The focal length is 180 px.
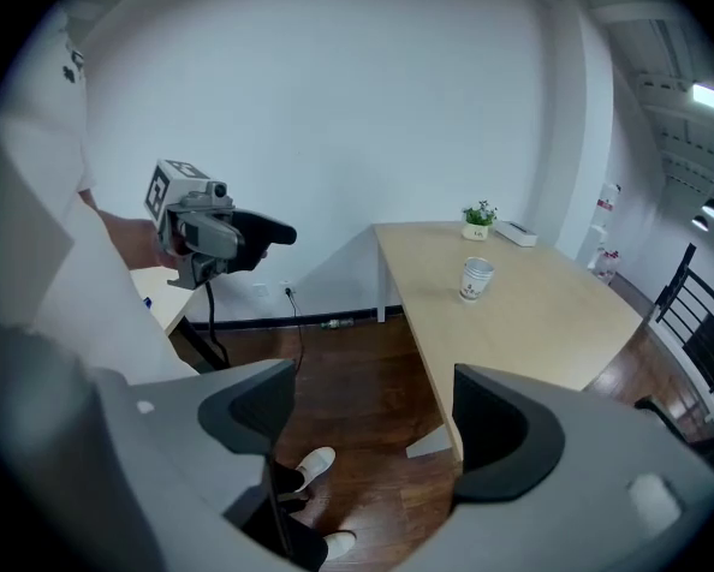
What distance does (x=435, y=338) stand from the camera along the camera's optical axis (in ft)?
1.219

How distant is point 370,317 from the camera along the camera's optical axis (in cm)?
140.0

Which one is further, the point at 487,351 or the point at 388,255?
the point at 388,255

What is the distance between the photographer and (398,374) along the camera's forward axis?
3.422 feet

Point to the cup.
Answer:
(475, 279)

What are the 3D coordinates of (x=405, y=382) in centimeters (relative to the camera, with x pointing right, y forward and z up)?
(28.3, 99.5, -58.1)

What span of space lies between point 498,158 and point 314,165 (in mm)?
1039

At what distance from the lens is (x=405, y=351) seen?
116.5cm

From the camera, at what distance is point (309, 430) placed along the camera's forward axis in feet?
2.701

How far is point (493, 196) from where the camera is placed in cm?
87.2

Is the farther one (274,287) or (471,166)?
(274,287)

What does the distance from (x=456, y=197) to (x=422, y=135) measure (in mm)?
394

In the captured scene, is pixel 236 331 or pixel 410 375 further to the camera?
pixel 236 331

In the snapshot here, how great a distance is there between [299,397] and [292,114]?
1496 millimetres

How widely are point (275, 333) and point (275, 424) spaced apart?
1474mm

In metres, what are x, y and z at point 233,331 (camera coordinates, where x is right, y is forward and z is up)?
(-1.070, 1.412, -0.397)

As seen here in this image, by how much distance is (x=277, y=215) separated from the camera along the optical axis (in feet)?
3.007

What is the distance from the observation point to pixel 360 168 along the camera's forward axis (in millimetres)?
801
